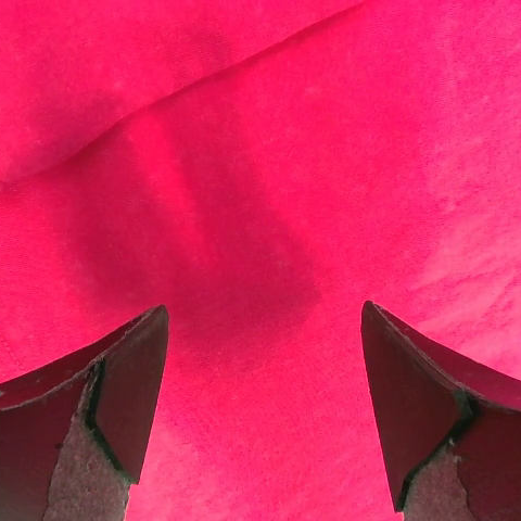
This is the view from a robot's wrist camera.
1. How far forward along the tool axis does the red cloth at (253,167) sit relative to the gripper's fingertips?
Estimated 3.8cm.
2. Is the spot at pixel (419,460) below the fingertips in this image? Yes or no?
Yes.
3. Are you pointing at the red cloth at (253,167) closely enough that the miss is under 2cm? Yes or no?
No.
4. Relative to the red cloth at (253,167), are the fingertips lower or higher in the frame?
The fingertips are lower in the frame.
